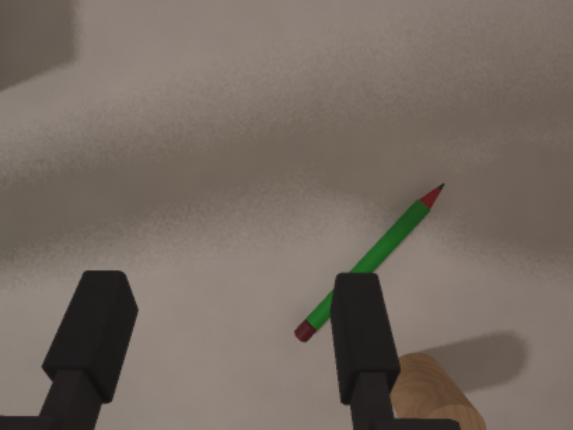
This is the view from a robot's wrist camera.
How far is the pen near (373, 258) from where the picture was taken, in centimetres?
approx. 18.4 cm
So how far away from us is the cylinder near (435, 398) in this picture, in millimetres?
approx. 170 mm
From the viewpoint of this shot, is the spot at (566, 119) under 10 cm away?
no
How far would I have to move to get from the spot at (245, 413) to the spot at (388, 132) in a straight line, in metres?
approx. 0.154 m
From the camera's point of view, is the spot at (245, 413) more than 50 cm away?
no
